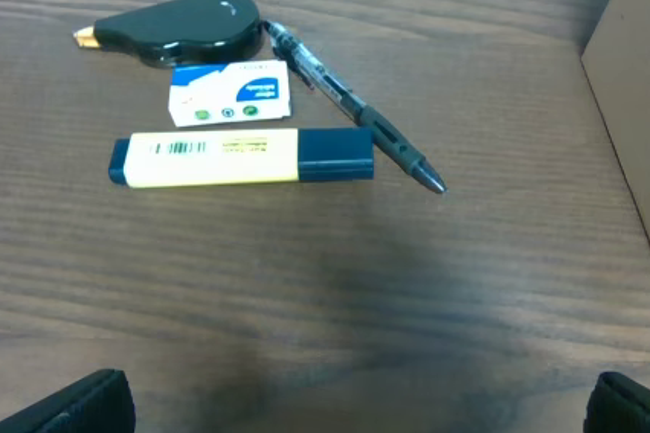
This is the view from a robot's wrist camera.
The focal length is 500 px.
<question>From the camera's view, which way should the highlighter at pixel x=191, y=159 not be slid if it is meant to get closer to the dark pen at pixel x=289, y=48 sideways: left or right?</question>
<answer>left</answer>
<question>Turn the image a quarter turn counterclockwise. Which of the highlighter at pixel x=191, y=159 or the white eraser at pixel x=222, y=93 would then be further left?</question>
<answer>the white eraser</answer>
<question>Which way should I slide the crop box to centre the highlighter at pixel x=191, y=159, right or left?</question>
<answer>left</answer>
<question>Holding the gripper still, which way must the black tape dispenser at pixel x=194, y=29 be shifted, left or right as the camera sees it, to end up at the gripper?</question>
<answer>right</answer>
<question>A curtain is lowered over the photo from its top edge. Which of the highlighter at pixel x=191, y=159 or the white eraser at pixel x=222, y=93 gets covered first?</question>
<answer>the white eraser</answer>
